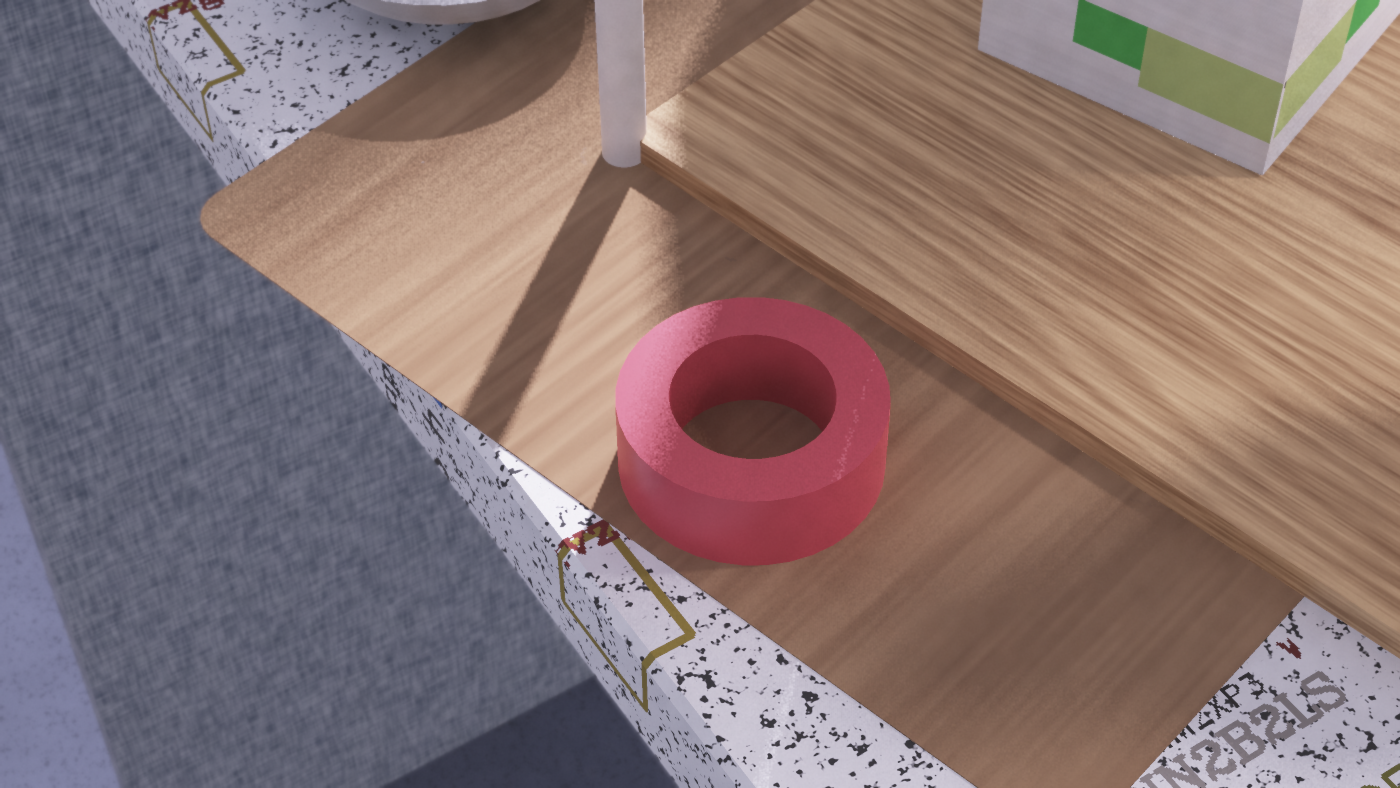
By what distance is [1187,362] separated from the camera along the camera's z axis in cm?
46.8

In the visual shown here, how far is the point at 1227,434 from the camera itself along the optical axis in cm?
45.5

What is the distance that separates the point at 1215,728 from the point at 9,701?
4.108 feet

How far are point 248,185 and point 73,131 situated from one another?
1.776 feet

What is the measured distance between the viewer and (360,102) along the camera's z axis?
53.2 centimetres

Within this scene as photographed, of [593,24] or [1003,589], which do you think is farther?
[593,24]

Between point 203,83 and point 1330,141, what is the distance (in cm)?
25.5

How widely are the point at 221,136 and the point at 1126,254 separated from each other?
20.8 centimetres

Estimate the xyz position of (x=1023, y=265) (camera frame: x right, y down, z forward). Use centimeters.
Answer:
(6.7, -2.7, 48.7)

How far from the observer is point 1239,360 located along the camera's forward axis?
0.468 metres

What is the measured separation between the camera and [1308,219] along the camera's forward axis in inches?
19.51

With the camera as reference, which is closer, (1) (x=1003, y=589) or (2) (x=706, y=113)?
(1) (x=1003, y=589)

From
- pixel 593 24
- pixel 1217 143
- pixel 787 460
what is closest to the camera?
pixel 787 460

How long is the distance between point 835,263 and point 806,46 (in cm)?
7.1

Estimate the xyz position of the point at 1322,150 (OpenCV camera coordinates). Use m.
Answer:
(0.136, -0.053, 0.510)

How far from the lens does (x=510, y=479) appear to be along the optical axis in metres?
0.458

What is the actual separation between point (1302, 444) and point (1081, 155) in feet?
0.296

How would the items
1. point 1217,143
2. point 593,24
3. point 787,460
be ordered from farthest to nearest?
point 593,24, point 1217,143, point 787,460

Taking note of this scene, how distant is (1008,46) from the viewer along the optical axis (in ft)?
1.726

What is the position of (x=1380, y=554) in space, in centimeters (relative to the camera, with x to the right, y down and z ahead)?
(12.7, 3.0, 43.5)

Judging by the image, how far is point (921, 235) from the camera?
1.617ft

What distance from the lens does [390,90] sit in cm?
53.5

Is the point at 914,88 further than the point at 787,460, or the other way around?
the point at 914,88
